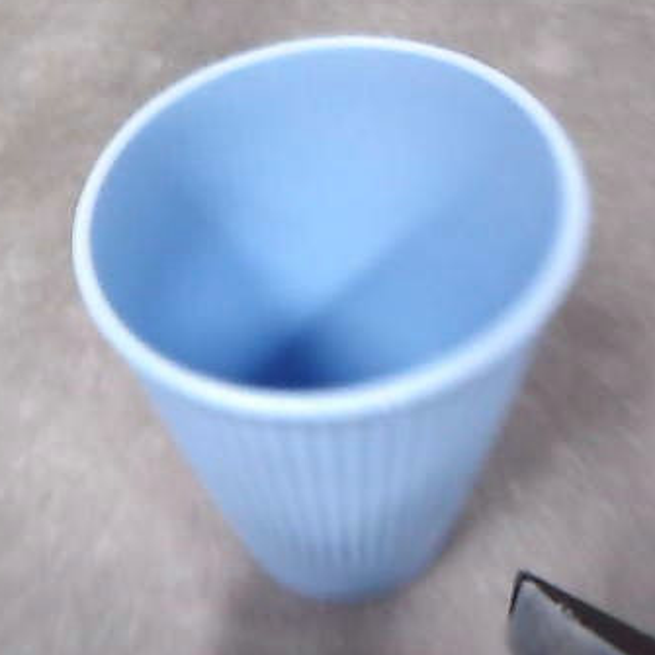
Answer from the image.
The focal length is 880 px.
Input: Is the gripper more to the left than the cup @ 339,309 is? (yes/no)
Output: Yes
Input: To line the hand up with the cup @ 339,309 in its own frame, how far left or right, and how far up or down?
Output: 1.3 in right, 0.9 in up
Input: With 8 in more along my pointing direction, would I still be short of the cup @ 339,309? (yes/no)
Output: No
